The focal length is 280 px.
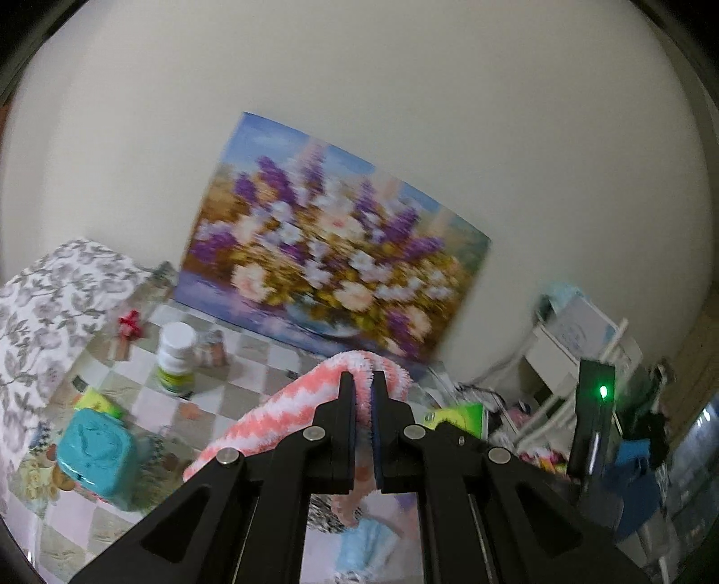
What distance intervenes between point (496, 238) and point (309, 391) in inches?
24.90

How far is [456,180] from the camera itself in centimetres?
52.5

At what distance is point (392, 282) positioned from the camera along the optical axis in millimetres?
563

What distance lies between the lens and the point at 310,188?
469mm

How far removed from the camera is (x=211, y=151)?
17.08 inches

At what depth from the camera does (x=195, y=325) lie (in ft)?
1.500

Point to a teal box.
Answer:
[96, 454]

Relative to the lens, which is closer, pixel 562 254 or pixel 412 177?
pixel 412 177

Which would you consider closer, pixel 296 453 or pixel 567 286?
pixel 296 453

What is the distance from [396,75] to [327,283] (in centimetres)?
46.3

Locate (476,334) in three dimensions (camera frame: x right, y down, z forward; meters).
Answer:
(0.334, 0.073, 0.732)

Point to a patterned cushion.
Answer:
(49, 310)

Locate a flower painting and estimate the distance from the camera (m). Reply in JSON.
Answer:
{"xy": [332, 252], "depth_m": 0.517}

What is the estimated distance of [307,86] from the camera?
1.316ft

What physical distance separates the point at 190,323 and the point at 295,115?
1.468 feet

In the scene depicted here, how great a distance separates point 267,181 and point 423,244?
0.334m

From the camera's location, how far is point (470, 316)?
0.700m

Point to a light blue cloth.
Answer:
(364, 548)

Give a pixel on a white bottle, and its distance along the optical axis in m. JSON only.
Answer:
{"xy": [176, 360], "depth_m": 0.289}

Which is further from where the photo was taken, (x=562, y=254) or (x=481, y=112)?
(x=562, y=254)

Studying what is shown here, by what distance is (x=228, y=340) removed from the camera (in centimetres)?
47.5

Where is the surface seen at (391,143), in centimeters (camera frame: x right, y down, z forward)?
(6.6, -32.9, 47.6)
